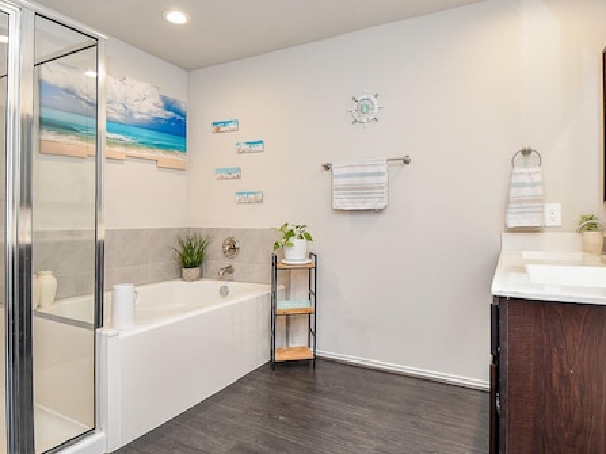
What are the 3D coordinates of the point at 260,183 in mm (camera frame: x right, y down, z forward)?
(-346, -366, 3238)

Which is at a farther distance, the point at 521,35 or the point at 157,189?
the point at 157,189

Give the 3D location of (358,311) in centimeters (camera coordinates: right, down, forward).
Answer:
(41, 61, 284)

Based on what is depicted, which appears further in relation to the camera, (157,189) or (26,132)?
(157,189)

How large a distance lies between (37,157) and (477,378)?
271 centimetres

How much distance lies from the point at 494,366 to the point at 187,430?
1.58m

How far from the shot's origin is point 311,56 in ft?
9.85

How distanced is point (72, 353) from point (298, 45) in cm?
257

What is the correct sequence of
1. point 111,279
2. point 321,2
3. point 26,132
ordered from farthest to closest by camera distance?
point 111,279 → point 321,2 → point 26,132

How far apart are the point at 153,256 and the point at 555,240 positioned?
9.57 ft

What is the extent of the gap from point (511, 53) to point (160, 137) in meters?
2.70

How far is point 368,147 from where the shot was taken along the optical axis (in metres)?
2.79

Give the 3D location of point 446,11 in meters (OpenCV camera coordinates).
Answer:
(0.96, -1.43, 2.51)

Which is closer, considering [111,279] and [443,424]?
[443,424]

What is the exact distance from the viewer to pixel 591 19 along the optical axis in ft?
7.02

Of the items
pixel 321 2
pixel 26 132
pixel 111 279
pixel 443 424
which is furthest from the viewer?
pixel 111 279

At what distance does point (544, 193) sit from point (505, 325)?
5.32 feet

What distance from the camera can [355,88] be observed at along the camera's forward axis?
282 centimetres

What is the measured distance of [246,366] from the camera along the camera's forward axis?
273cm

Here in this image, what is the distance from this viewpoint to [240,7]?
8.21 feet

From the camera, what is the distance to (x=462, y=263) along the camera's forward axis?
2486 mm

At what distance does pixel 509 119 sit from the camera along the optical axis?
7.70ft

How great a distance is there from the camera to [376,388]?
2.48 metres
